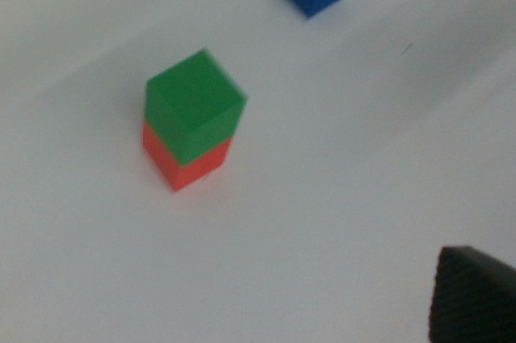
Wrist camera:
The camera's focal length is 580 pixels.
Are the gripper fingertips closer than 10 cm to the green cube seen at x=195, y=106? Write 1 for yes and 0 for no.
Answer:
0
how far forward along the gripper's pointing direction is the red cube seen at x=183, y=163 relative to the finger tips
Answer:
0.29 m
